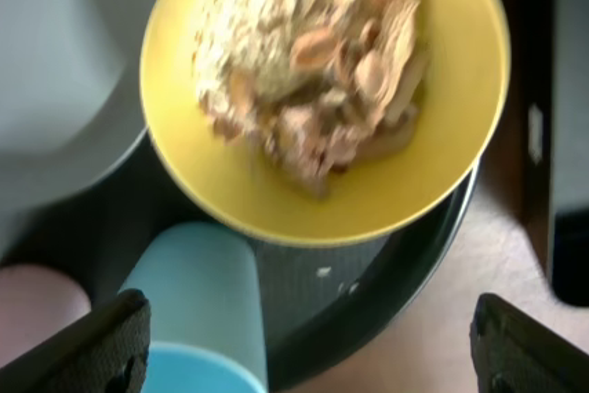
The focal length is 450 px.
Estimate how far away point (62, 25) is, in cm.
17.7
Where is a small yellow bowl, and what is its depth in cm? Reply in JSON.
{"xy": [386, 192], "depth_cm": 19.2}
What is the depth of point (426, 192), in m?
0.179
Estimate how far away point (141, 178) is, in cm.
21.4
